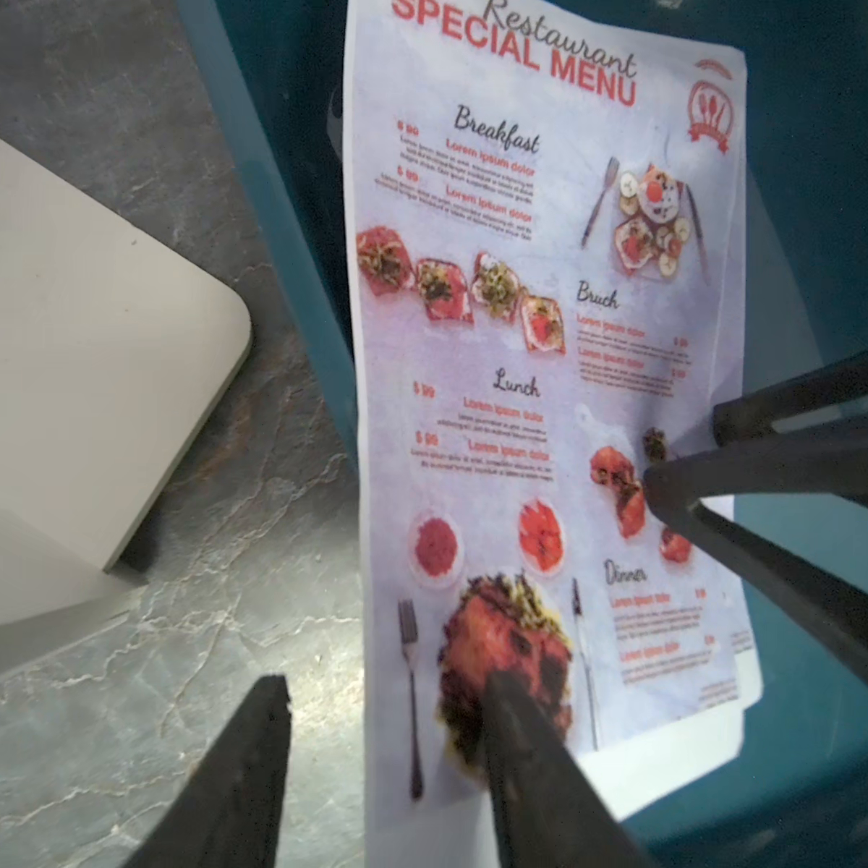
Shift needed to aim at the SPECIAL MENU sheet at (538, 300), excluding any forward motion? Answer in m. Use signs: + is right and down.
0.050, -0.053
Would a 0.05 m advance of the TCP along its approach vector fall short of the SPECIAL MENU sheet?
Yes.
